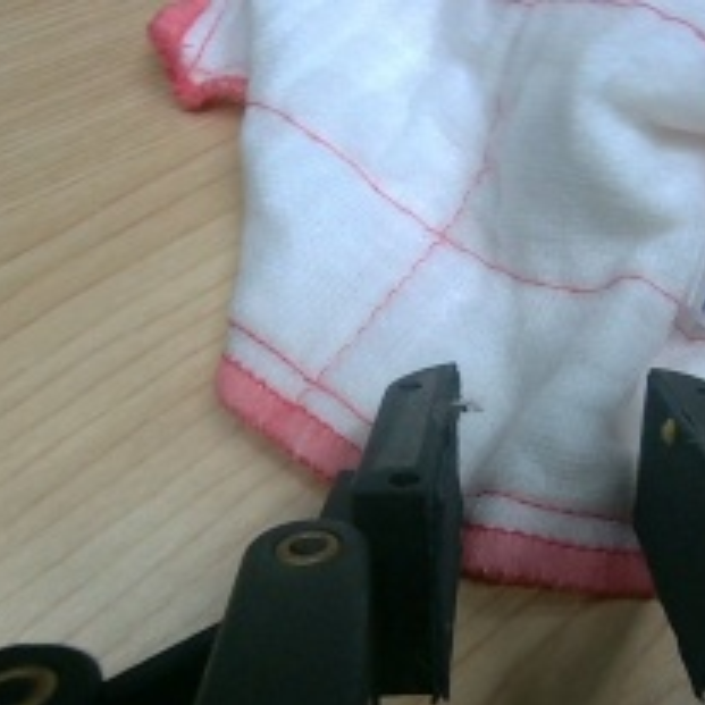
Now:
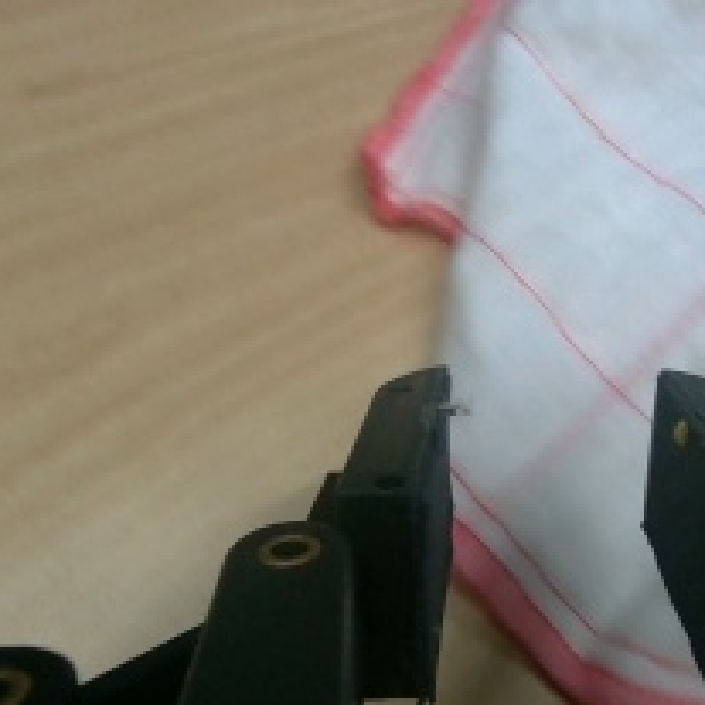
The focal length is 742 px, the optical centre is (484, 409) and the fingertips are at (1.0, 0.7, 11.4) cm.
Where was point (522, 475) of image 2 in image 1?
[352, 339]
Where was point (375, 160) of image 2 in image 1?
[172, 38]
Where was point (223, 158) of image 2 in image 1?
out of view
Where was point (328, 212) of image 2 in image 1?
[120, 114]
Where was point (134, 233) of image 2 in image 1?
out of view
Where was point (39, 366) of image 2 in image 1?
out of view
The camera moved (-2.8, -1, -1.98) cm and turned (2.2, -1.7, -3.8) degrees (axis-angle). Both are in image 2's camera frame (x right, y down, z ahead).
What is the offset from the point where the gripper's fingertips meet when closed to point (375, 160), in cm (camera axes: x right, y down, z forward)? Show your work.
Same point in image 1: (172, 38)
Lens distortion: small
Without the rotation = (172, 38) rotated by (-2.2, 1.7, 3.8) degrees = (227, 58)
Shift in x = 227 - 375 = -148 px
Pixels from centre = 227 - 484 = -257 px
Depth = (focal length · move right - pixels from centre · move ahead) / shift = (742 · (-2.8) - (-257) · (-1.98)) / (-148) = (-2077.6 - 508.86) / (-148) = -2586.46 / (-148) = 17.5 cm
Right of the camera = (x - centre x) · depth / focal length = (375 - 484) · 17.5 / 742 = -2.6 cm
Down from the camera = (y - centre y) · depth / focal length = (160 - 409) · 17.5 / 742 = -5.9 cm
From the fingertips = (right, down, depth) - fingertips = (-2.6, -5.9, 17.5) - (1.0, 0.7, 11.4) = (-3.6, -6.6, 6.1) cm
Would the fingertips close on that exact spot? no
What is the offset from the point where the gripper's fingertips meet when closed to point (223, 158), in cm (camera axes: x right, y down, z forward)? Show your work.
Same point in image 1: out of view, so can't triangulate
Depth by eye ≈ 18.3 cm
Right of the camera = (x - centre x) · depth / focal length = (223 - 484) · 18.3 / 742 = -6.4 cm
Down from the camera = (y - centre y) · depth / focal length = (158 - 409) · 18.3 / 742 = -6.2 cm
From the fingertips = (right, down, depth) - fingertips = (-6.4, -6.2, 18.3) - (1.0, 0.7, 11.4) = (-7.4, -6.9, 6.9) cm
Would the fingertips close on that exact spot? no
